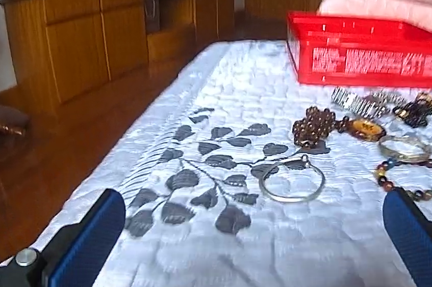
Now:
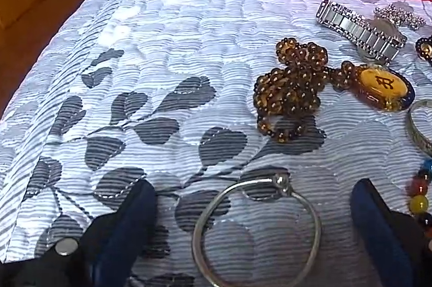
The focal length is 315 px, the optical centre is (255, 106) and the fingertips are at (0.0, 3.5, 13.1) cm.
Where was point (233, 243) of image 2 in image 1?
[280, 182]
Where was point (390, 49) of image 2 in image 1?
[373, 111]
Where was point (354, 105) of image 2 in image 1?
[349, 138]
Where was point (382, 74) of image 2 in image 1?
[366, 123]
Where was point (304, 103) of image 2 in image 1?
[319, 133]
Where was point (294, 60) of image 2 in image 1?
[315, 117]
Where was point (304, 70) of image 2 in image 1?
[321, 120]
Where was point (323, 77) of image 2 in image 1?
[332, 125]
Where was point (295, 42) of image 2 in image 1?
[316, 109]
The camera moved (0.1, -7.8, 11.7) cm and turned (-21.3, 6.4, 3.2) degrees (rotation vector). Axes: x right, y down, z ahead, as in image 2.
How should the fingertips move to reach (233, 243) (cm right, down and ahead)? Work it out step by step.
Same point in image 1: (280, 182)
Lens distortion: significant, but it mostly cancels in the depth
Corrected for the turn = (280, 182) rotated by (21.3, -6.4, -3.2) degrees = (245, 63)
Disparity in y = 63 - 243 = -180 px
Pixels from centre = 63 - 106 = -43 px
Depth = (focal length * move down - pixels from centre * move ahead) / disparity = (315 * (-7.8) - (-43) * 11.7) / (-180) = (-2457 - (-503.1)) / (-180) = -1953.9 / (-180) = 10.9 cm
Right of the camera: about -0.8 cm
Down from the camera: about 5.1 cm
Offset = (right, down, depth) - fingertips = (-0.8, 5.1, 10.9) - (0.0, 3.5, 13.1) = (-0.8, 1.6, -2.2) cm
If I closed now, would that point be between the fingertips? yes
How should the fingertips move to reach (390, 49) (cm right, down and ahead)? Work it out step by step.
Same point in image 1: (373, 111)
Lens distortion: significant, but it mostly cancels in the depth
Corrected for the turn = (373, 111) rotated by (21.3, -6.4, -3.2) degrees = (337, -15)
Disparity in y = -15 - 49 = -64 px
Pixels from centre = -15 - 106 = -121 px
Depth = (focal length * move down - pixels from centre * move ahead) / disparity = (315 * (-7.8) - (-121) * 11.7) / (-64) = (-2457 - (-1415.7)) / (-64) = -1041.3 / (-64) = 16.3 cm
Right of the camera: about 7.5 cm
Down from the camera: about -3.2 cm
Offset = (right, down, depth) - fingertips = (7.5, -3.2, 16.3) - (0.0, 3.5, 13.1) = (7.5, -6.7, 3.2) cm
If I closed now, would that point be between the fingertips? no
